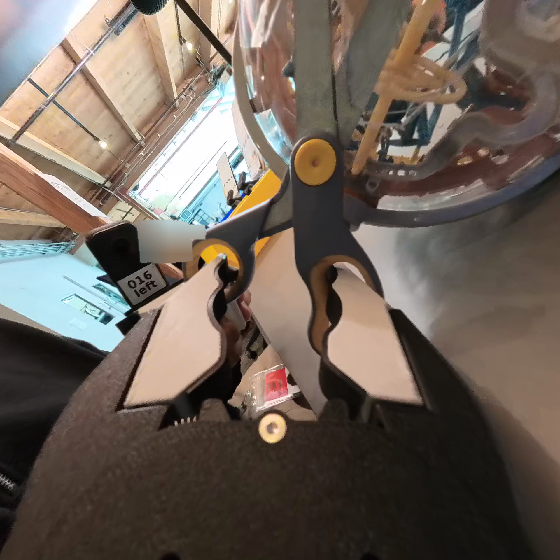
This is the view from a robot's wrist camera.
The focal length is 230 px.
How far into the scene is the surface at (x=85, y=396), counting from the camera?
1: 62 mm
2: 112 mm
1
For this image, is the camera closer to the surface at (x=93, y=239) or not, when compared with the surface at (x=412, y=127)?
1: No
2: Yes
1
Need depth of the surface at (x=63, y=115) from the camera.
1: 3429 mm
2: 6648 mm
1
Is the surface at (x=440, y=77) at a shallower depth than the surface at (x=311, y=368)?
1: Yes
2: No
1
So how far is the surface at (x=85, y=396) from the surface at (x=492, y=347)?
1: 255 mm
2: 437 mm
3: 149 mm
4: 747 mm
3
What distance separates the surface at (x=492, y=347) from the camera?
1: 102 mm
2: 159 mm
1
